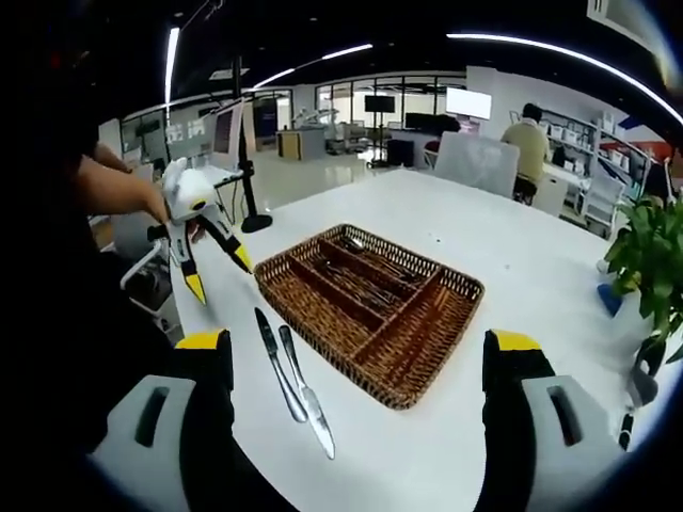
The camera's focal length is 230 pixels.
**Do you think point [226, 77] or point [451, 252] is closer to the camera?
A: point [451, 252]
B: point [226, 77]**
A: point [451, 252]

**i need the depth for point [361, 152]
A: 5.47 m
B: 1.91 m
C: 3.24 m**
A: 5.47 m

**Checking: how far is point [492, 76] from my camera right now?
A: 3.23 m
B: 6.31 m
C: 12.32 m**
A: 3.23 m

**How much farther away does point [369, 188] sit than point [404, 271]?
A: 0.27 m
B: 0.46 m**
B: 0.46 m

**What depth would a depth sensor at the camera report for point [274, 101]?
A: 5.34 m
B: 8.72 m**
A: 5.34 m

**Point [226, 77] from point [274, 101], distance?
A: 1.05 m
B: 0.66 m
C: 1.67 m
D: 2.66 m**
C: 1.67 m

